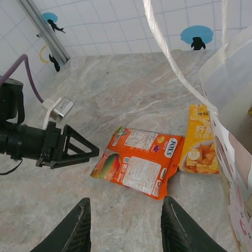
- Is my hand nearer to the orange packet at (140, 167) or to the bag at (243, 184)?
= bag
